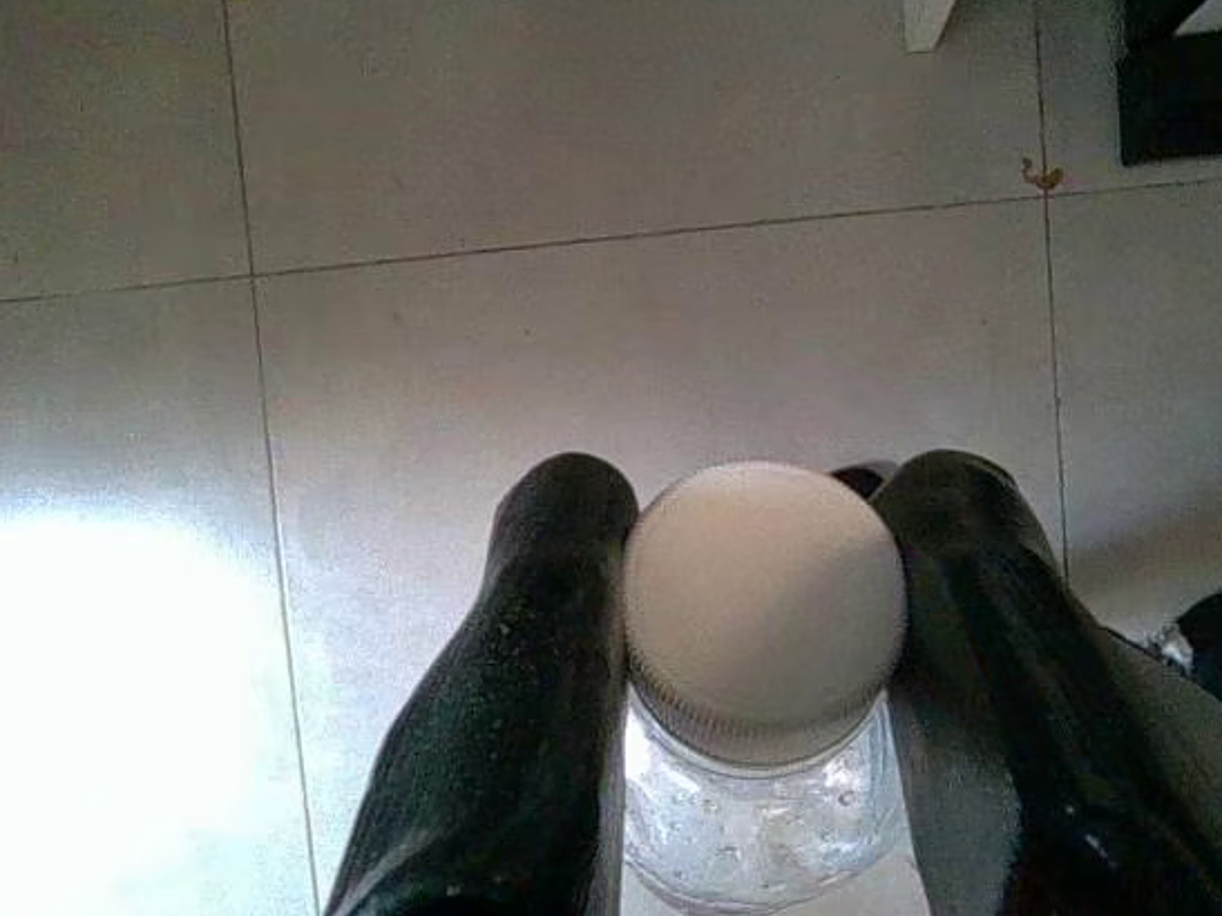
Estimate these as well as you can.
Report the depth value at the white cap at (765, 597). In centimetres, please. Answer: That's 8.2 centimetres.
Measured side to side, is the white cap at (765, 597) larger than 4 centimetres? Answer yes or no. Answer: No.
